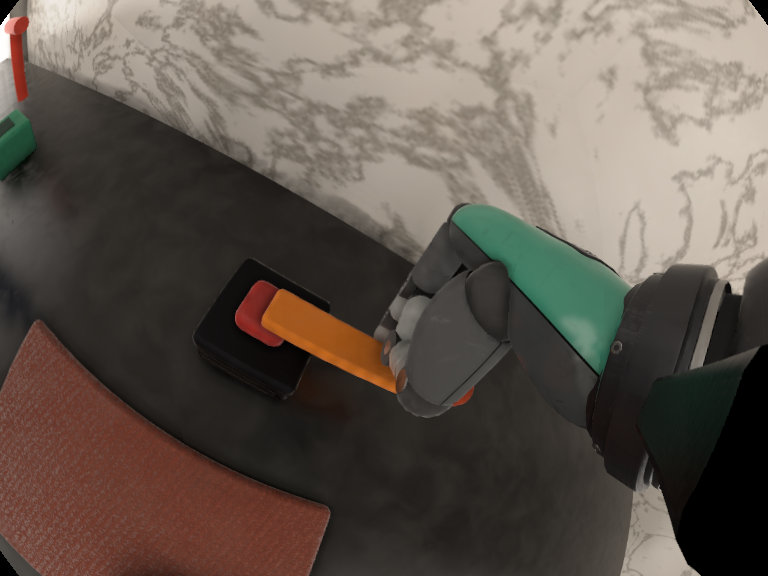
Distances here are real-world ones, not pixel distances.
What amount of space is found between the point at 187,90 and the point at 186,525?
572mm

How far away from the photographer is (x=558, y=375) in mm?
64

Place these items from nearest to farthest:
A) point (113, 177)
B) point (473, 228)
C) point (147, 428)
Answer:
point (473, 228), point (147, 428), point (113, 177)

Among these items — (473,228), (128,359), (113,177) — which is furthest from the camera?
(113,177)

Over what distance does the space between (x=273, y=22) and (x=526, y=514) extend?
753 millimetres

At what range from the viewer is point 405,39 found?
8.65 inches

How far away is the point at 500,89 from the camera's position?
0.774 feet

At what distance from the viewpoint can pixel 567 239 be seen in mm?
350

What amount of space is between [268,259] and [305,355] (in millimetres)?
138

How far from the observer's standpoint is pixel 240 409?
0.684ft

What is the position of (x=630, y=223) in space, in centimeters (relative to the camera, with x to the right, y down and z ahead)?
(35.7, -9.3, 28.7)

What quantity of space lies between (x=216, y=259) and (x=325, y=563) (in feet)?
1.062

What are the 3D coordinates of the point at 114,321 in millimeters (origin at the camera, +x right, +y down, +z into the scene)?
(-253, 31, 176)

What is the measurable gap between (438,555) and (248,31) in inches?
26.81

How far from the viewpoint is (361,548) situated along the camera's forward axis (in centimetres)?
18.7

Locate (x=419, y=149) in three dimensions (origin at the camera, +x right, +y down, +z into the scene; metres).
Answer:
(0.045, -0.176, 0.324)

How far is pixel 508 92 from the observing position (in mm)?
235

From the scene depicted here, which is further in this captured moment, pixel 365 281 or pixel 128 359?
pixel 365 281

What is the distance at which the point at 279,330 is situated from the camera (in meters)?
0.173

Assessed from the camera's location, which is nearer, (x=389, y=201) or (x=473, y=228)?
(x=473, y=228)

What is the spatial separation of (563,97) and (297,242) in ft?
1.167

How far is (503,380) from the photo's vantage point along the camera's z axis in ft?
1.240

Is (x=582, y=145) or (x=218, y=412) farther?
(x=582, y=145)
